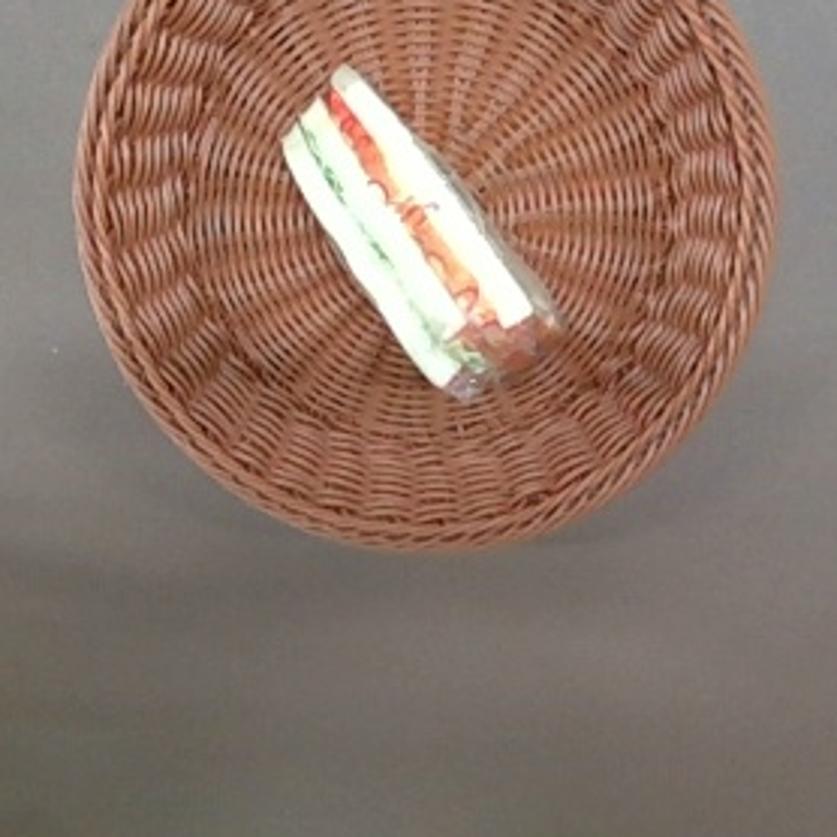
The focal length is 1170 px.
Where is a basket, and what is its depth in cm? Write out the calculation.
Pixel: (540, 28)
Endpoints: (76, 191), (772, 191)
Span in pixels = 772 - 76 = 696 px
Actual span ≈ 28.9 cm
Depth = focal length × actual span / span in pixels = 1170 × 28.9 / 696 = 48.6 cm
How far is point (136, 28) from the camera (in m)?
0.466
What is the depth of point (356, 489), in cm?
54.6
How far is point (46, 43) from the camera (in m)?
0.515
